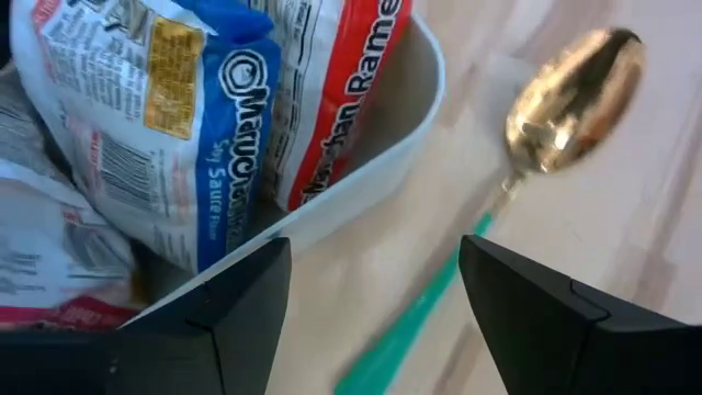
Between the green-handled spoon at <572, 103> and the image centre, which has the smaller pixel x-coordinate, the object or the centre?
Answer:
The centre.
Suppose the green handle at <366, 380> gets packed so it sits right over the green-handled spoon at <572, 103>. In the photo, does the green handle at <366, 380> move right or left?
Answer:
Right.
